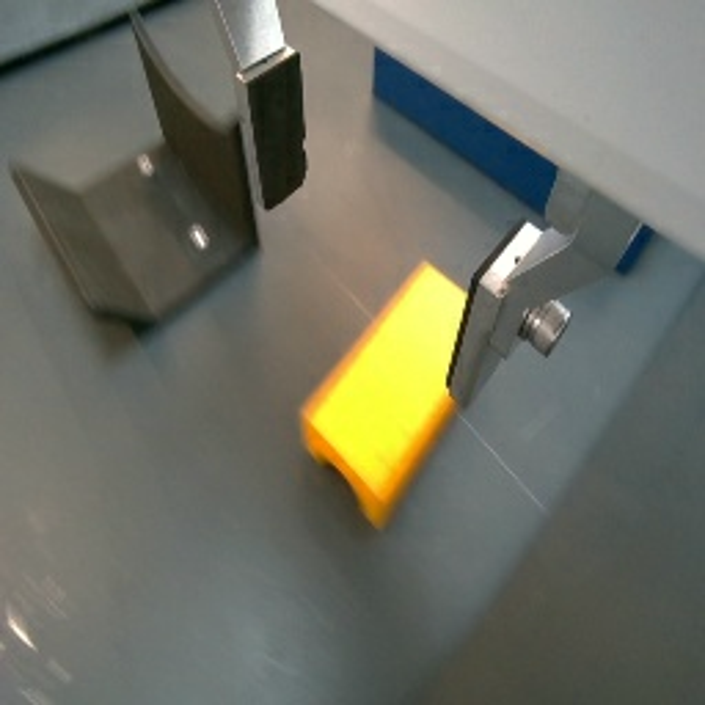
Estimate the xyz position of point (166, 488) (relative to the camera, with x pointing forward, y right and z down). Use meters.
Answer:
(0.216, -0.090, 0.052)

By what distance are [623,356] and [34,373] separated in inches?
13.57

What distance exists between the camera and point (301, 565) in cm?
20.0

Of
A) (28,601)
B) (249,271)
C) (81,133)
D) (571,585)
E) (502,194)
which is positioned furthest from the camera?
(81,133)

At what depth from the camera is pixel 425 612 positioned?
19.1 cm

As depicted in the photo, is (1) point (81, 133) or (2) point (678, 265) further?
(1) point (81, 133)

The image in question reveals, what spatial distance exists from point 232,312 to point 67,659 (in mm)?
152

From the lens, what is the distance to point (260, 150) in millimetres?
148

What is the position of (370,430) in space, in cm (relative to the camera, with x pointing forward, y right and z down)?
(19.8, 1.2, 2.7)

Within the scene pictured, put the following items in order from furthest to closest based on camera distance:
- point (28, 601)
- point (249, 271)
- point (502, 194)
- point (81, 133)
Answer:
point (81, 133)
point (502, 194)
point (249, 271)
point (28, 601)

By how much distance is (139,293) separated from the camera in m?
0.262

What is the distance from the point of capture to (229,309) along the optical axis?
266 millimetres

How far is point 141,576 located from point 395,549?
11.8 cm

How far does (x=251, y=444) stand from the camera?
0.227 metres

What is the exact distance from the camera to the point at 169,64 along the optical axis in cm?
39.2

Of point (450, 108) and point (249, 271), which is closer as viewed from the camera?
point (249, 271)

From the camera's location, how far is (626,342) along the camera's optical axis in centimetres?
25.7

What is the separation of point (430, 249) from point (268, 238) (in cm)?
11.1

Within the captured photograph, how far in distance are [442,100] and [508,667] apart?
0.285 m

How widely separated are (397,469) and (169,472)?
0.118 meters

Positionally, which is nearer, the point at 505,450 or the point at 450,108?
the point at 505,450

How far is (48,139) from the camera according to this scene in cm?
34.3

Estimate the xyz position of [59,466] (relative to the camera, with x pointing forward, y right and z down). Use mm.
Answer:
(220, -148, 44)
